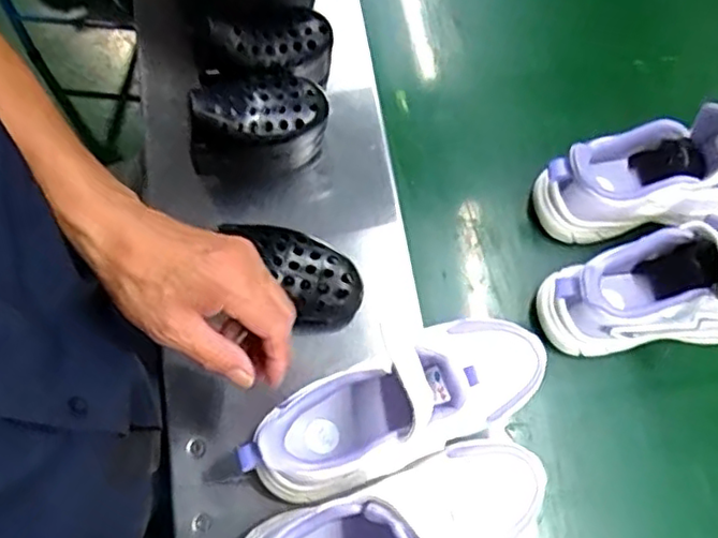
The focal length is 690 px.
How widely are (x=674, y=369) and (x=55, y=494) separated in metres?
0.52

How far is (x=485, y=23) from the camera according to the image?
32.29 inches

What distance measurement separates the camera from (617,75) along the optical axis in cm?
73.2

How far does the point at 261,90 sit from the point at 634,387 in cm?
42.7

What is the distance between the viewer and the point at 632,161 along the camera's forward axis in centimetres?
65.4

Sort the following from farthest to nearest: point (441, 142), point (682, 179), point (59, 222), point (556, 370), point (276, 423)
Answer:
point (441, 142) > point (556, 370) > point (682, 179) > point (276, 423) > point (59, 222)

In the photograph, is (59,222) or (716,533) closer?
(59,222)

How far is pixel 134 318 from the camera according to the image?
40.5 centimetres

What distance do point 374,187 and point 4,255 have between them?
40.1 cm

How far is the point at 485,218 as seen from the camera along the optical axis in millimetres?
701

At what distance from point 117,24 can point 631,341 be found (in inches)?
53.50

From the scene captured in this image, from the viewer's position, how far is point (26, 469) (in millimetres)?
330

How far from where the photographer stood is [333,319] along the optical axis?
626 millimetres

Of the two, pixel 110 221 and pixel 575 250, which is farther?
pixel 575 250

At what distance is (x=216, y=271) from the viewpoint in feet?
1.32

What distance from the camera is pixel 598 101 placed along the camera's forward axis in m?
0.72

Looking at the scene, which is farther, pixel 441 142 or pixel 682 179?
pixel 441 142

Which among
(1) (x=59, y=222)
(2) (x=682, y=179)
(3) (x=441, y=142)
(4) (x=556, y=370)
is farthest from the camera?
(3) (x=441, y=142)

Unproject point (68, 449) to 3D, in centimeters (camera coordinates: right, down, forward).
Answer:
(-15.1, 9.4, 35.9)

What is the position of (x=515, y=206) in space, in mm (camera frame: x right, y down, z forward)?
(158, -63, 697)

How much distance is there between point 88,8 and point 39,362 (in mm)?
1449

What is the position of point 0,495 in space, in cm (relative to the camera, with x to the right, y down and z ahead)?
(-16.4, 10.4, 31.7)

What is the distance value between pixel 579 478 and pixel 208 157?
1.451ft
